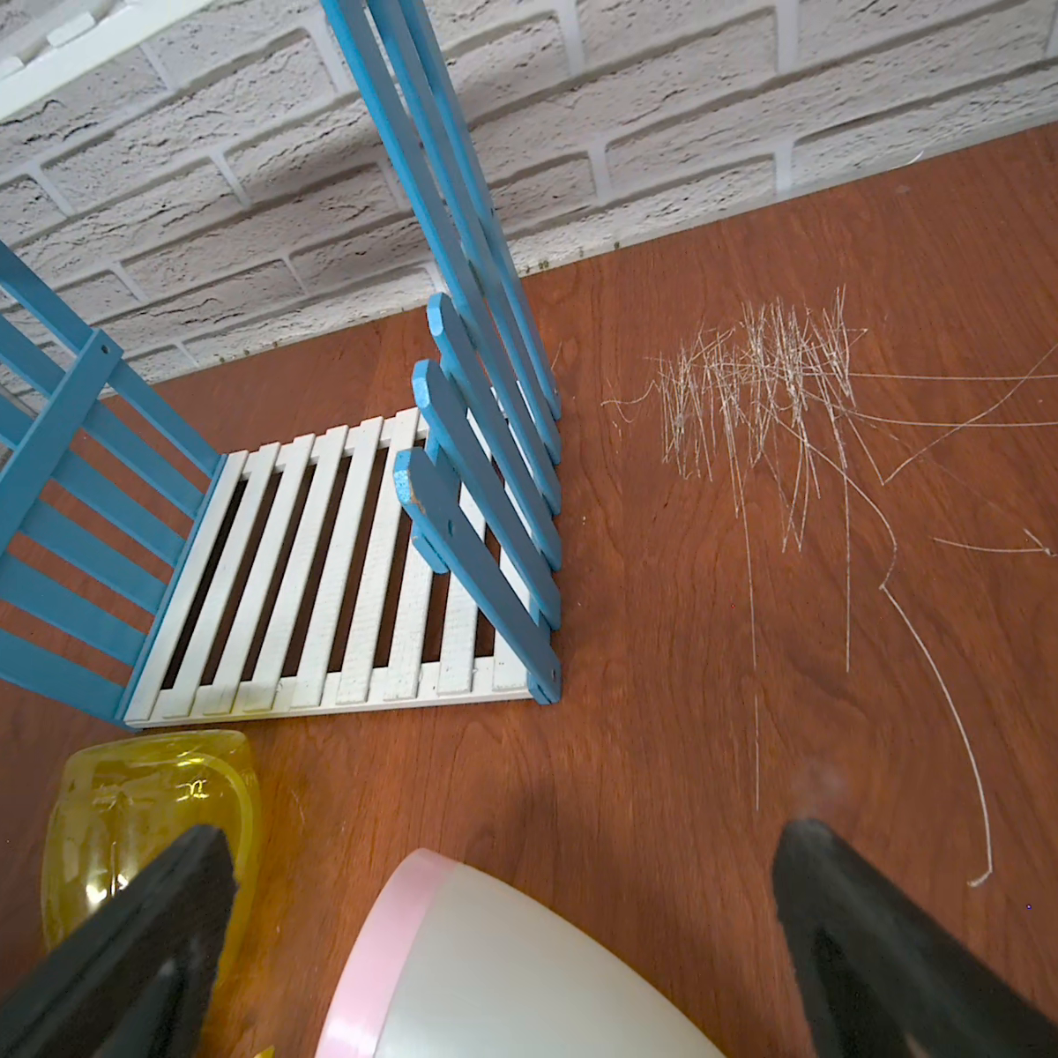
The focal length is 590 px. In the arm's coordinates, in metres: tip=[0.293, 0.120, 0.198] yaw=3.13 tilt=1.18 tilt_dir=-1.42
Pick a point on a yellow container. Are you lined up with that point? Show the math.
Yellow container: at (159, 784)
Going straight down, the gripper lands at: (685, 970)
Error right in the image ~ -0.229 m
Error up in the image ~ 0.067 m
Image right, in the arm's axes = (cos(yaw), sin(yaw)) = (cos(3.13), sin(3.13)) = (-1.000, 0.012)
Image up, in the arm's axes = (-sin(yaw), cos(yaw)) = (-0.012, -1.000)
Move = error right * image right + error up * image up = -0.229 * (-1.000, 0.012) + 0.067 * (-0.012, -1.000) = (0.228, -0.070) m
New position = tip + move = (0.293, 0.120) + (0.228, -0.070) = (0.521, 0.050) m
Length of the move = sqrt(0.228**2 + (-0.070)**2) = 0.239 m
Lined up (within 0.02 m)? 0.239 >= 0.02, so no
